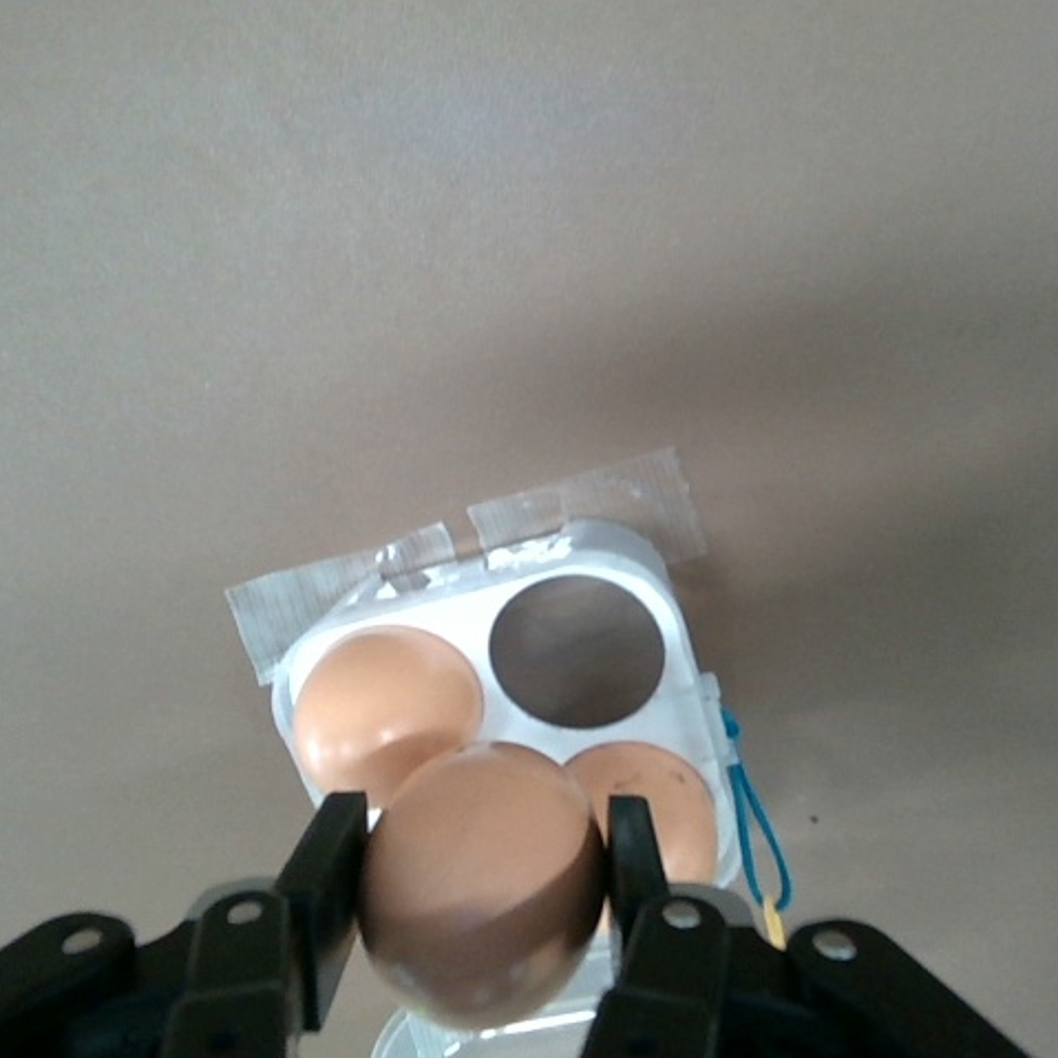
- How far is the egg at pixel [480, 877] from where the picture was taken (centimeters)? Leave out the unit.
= 13.5
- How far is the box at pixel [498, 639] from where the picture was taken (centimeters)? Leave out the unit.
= 20.7
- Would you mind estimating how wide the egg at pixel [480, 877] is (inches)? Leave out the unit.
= 1.6
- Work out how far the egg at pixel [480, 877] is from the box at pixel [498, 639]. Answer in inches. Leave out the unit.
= 3.1
